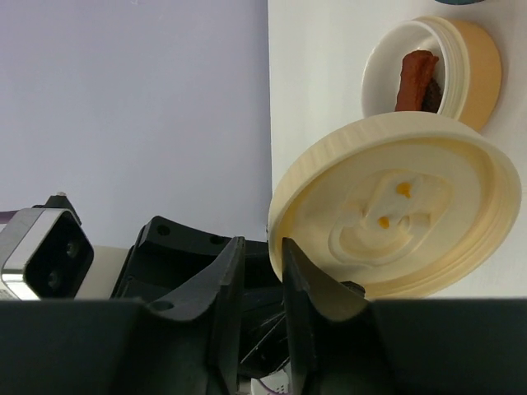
Query: Which side of centre would the lid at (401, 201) appear on in a copy of this photo wrongly mirrored left-to-right twice, right or left?
Result: right
Query: After a vertical flip of this frame, where would the lid appear: left or right?
Result: right
